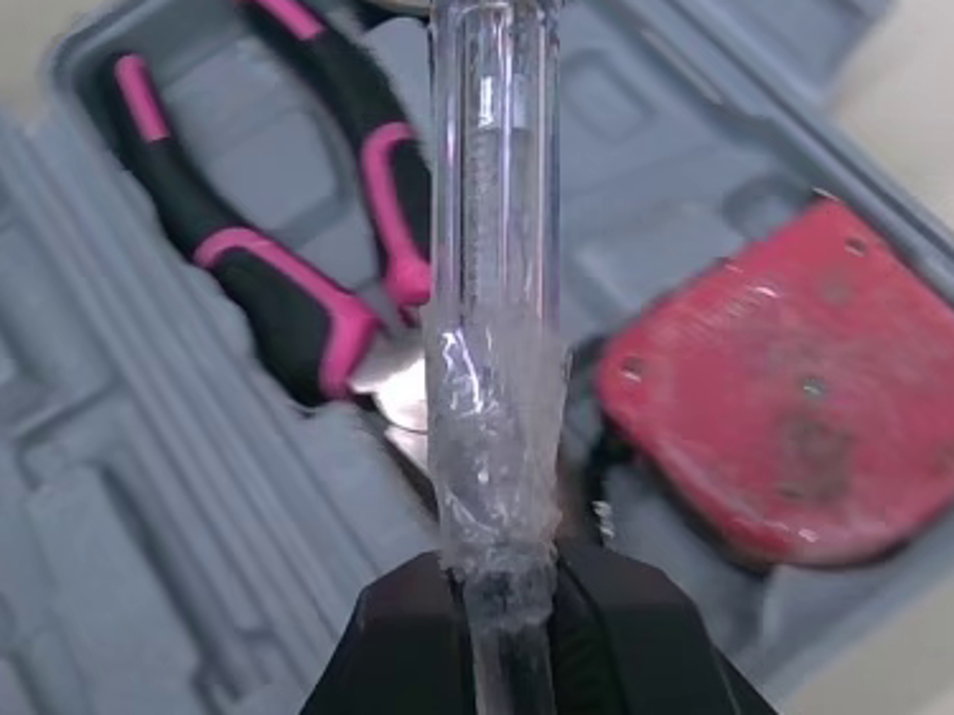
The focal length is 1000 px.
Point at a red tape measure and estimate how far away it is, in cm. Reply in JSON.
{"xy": [800, 421], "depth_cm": 16.5}
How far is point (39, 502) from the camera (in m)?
0.188
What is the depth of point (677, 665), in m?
0.071
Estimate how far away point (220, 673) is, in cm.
17.4
